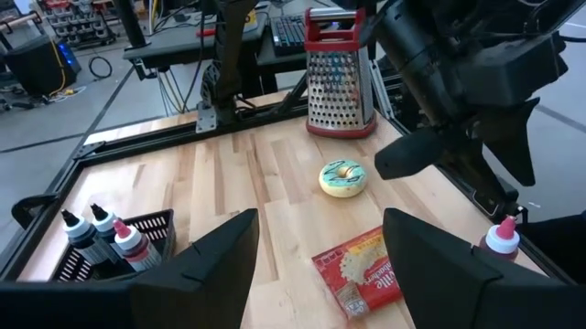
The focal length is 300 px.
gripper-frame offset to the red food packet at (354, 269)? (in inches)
2.6 in right / 7.8 in down / 8.6 in forward
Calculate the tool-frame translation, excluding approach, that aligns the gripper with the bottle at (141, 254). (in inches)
8.4 in left / 7.2 in down
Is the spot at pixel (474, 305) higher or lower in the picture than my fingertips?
lower
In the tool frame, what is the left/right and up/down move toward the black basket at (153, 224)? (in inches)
9.3 in left / 7.5 in down
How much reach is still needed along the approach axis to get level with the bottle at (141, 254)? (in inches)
8.9 in
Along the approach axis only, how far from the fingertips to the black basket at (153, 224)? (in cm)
31.3 cm
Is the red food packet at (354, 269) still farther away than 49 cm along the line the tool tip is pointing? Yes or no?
no
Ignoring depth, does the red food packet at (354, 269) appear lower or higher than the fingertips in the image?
lower
